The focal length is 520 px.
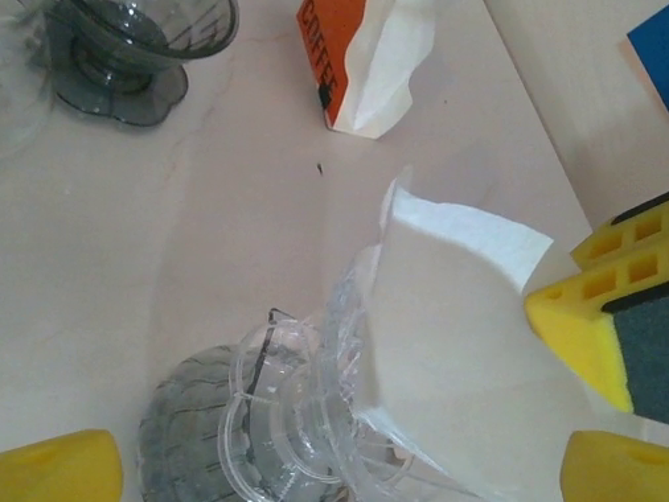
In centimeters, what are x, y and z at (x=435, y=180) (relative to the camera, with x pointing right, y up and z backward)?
(9.9, 6.9, -51.1)

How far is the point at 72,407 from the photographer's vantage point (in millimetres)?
249

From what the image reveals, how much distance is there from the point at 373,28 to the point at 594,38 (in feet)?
1.54

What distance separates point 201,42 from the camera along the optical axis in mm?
308

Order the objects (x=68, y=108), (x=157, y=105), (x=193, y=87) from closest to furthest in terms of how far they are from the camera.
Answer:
(x=68, y=108) < (x=157, y=105) < (x=193, y=87)

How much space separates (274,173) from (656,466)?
0.34 metres

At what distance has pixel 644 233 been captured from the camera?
154 mm

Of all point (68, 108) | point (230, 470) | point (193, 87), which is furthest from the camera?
point (193, 87)

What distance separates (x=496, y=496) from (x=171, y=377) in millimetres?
181

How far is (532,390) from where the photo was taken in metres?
0.16

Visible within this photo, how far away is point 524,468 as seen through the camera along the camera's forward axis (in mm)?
150

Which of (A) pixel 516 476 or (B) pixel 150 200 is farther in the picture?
(B) pixel 150 200

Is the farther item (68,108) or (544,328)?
(68,108)

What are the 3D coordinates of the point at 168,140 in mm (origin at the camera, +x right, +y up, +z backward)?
(-110, 73, -345)

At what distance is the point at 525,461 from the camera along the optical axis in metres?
0.15

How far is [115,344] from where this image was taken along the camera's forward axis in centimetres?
27.4

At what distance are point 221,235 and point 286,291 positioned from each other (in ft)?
0.19

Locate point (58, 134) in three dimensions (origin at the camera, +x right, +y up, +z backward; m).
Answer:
(-0.160, 0.068, -0.302)

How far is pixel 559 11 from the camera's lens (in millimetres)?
739

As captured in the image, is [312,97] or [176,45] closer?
[176,45]

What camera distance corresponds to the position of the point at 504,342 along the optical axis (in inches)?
6.22

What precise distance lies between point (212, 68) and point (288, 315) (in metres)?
0.20
